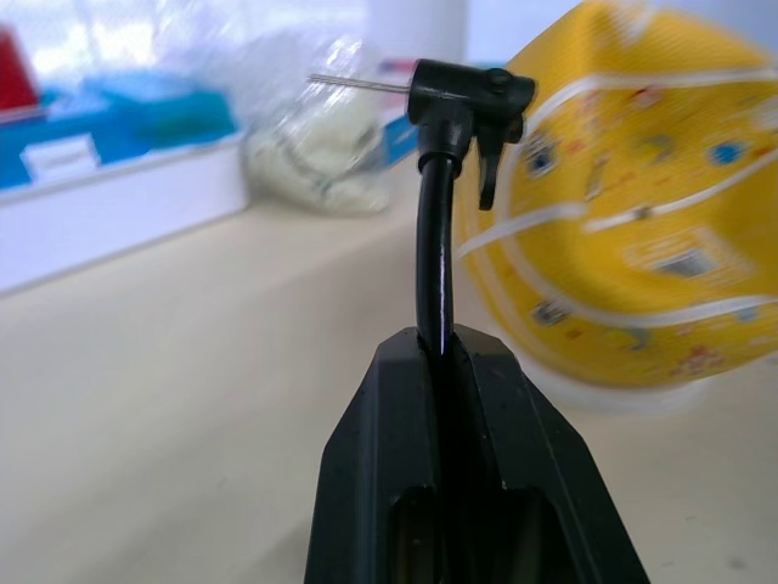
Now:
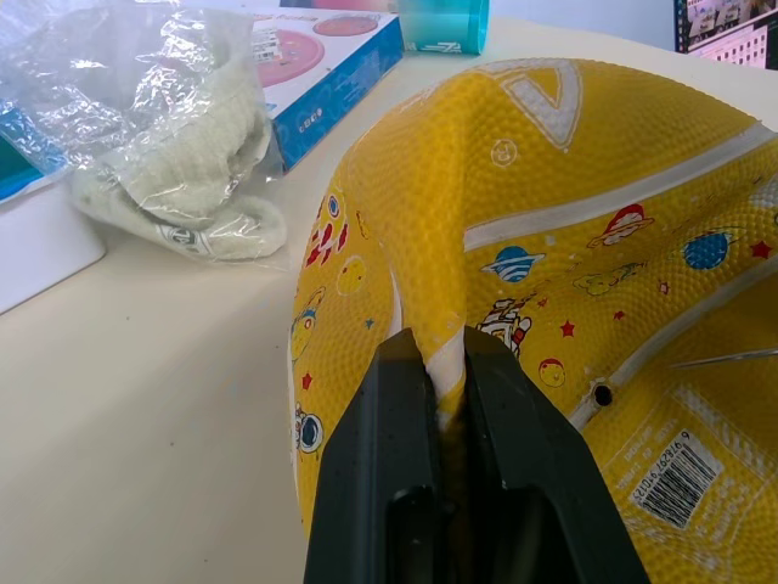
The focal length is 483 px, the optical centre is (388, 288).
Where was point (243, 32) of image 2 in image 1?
[373, 60]
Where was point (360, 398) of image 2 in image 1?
on the gripper
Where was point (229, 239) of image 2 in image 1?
[350, 195]
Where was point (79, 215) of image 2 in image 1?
[243, 172]
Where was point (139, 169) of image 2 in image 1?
[300, 134]
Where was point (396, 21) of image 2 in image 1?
hidden
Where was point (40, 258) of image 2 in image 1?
[214, 197]
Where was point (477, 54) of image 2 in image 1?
hidden
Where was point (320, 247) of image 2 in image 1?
hidden
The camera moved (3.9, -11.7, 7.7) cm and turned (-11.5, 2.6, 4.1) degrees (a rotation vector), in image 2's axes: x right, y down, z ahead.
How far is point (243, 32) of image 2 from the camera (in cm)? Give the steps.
Same point in image 1: (373, 60)
Lens distortion: small
Without the rotation = (373, 60) rotated by (11.5, -2.6, -4.1) degrees = (325, -71)
Parallax in y = -71 - 32 = -103 px
Pixels from centre = -71 - 288 = -359 px
Depth = (focal length × move down - pixels from centre × move ahead) / parallax = (483 × (-11.7) - (-359) × 7.7) / (-103) = (-5651.1 - (-2764.3)) / (-103) = -2886.8 / (-103) = 28.0 cm
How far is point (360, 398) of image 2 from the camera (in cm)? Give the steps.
Same point in image 1: it moves with the camera, so can't triangulate
Estimated depth ≈ 6.9 cm
